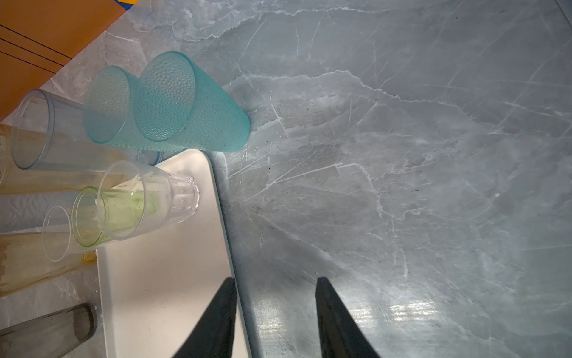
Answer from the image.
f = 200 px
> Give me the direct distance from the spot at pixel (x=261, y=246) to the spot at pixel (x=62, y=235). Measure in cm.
32.1 cm
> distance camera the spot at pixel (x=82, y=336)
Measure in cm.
34.3 cm
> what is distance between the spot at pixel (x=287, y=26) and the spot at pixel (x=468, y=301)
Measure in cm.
35.0 cm
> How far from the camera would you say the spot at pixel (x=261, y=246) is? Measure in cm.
26.1 cm
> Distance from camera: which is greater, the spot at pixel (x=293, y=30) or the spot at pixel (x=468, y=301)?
the spot at pixel (x=293, y=30)
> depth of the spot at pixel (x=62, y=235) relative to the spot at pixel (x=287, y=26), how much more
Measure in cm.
4.2 cm
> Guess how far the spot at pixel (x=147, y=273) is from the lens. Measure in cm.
32.5 cm
